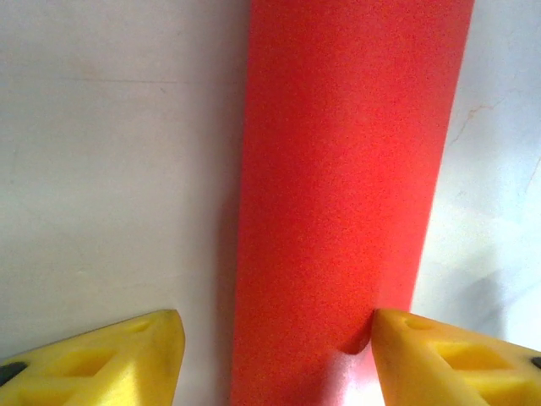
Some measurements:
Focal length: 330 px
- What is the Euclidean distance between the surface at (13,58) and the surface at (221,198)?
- Approximately 53 mm.
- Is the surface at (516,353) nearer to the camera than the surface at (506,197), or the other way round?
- The surface at (516,353) sits closer.
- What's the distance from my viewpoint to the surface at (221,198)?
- The camera is 93 mm from the surface at (221,198).
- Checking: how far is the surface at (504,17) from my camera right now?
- About 154 mm.
